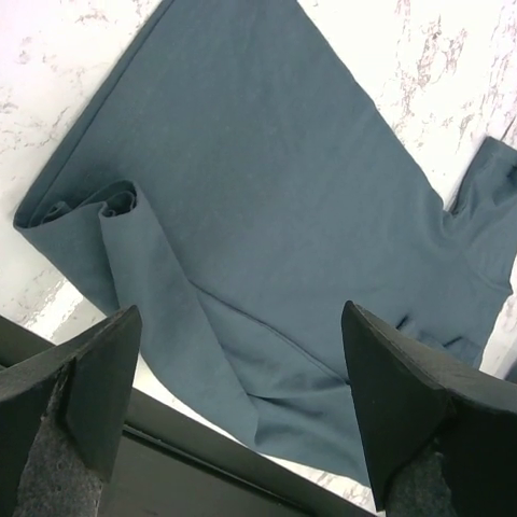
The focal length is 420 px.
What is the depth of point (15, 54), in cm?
23.7
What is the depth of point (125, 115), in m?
0.28
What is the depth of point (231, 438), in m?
0.40
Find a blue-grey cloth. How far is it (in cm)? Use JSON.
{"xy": [232, 191], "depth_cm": 33.5}
